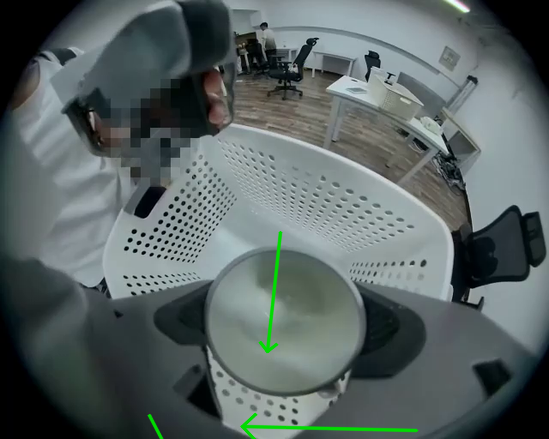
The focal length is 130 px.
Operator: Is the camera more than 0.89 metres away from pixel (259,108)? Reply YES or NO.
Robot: YES
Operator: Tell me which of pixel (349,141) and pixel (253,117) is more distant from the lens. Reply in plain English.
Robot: Pixel (253,117) is further away.
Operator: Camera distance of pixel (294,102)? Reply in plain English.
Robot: It's roughly 1.76 metres from the lens.
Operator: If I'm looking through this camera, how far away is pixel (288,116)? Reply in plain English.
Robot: The camera is 1.62 metres from pixel (288,116).
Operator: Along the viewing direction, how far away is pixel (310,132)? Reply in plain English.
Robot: It's 1.47 metres away.
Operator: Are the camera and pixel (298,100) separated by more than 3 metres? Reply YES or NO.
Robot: NO
